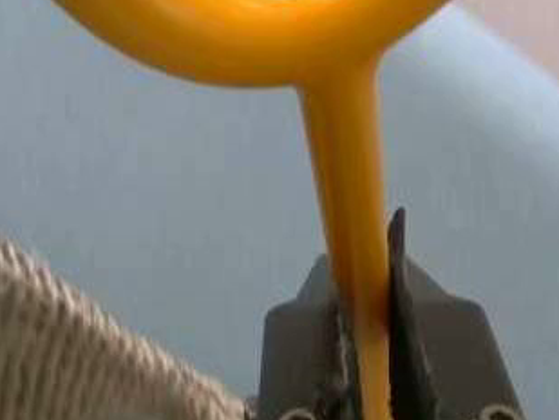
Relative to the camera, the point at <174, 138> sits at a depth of 21.7 inches.
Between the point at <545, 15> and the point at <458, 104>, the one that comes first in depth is the point at <458, 104>.
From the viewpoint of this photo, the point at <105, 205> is 23.0 inches away.
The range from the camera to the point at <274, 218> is 21.0 inches.
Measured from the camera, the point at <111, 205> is 22.9 inches away.
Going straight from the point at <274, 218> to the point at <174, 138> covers 4.3 inches.
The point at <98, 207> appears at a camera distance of 23.1 inches.
